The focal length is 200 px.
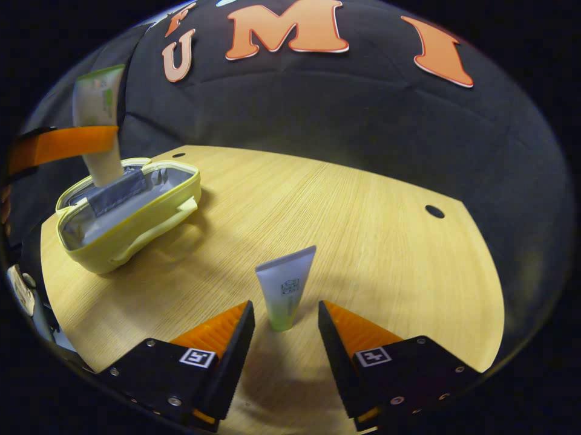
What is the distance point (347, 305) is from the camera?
200 millimetres

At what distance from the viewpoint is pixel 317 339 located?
16.3 cm

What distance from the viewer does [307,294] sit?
8.37 inches

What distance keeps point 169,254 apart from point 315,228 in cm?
23.4

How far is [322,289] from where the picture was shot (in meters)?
0.22

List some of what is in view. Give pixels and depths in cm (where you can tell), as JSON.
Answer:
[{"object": "smaller tube", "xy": [285, 294]}, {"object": "suitcase", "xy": [137, 211]}, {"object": "wooden table", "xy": [365, 229], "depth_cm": 31.6}]

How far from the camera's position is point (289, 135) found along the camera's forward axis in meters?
0.53

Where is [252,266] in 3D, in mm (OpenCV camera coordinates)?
(-49, 73, 241)

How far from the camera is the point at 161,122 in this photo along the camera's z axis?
0.67 metres

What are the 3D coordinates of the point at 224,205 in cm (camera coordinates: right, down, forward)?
(-12.5, -2.7, 35.6)

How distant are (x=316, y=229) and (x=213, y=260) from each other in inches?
6.58

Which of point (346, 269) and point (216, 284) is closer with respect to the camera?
point (216, 284)

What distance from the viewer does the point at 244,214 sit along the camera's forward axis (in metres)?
0.33

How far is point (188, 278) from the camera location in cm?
21.5

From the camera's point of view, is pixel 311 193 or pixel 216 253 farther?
pixel 311 193

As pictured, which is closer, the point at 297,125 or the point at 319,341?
the point at 319,341

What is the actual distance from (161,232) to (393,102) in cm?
55.4

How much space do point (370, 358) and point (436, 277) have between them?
25.5cm
